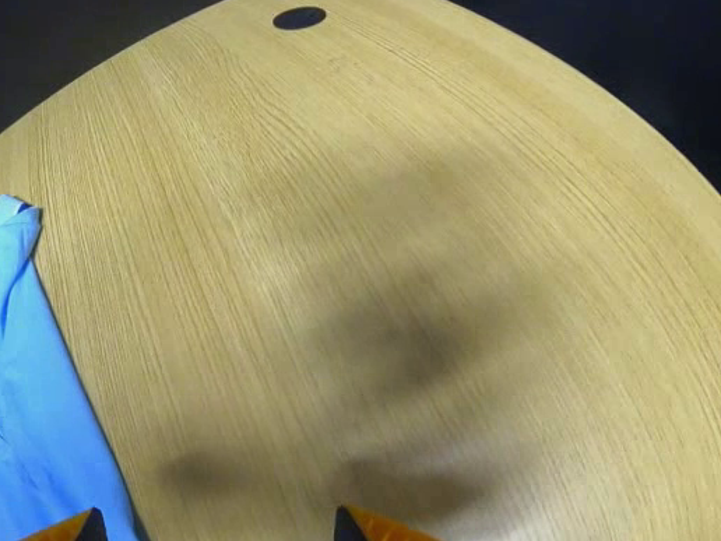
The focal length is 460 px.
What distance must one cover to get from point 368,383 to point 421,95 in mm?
223

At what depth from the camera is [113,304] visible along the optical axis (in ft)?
0.82

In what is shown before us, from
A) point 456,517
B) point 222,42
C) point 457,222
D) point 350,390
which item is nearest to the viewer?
point 456,517

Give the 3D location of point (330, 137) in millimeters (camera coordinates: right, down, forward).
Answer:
(-15, -100, 289)

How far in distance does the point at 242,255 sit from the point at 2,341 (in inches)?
7.91

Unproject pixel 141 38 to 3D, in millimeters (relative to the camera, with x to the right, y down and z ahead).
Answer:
(-229, -335, 432)

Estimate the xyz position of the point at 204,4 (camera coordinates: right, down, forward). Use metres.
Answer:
(-0.147, -0.374, 0.432)

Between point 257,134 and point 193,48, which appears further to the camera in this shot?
point 193,48

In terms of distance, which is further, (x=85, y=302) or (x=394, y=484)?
(x=85, y=302)

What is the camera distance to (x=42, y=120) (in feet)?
1.31

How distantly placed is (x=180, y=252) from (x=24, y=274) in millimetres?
148

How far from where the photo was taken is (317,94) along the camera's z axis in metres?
0.31

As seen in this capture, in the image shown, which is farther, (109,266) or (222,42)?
(222,42)

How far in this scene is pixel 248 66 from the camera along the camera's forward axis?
0.35 metres

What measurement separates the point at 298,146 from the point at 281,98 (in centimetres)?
6.5

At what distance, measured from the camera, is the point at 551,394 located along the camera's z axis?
0.19m

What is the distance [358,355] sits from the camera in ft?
0.70

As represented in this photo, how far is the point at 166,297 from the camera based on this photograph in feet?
0.81

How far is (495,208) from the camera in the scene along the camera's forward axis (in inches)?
9.58

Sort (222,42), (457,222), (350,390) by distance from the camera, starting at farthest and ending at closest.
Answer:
(222,42) > (457,222) > (350,390)

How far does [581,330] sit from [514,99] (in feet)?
0.59

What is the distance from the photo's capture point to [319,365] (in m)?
0.21

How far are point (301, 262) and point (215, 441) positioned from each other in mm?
118
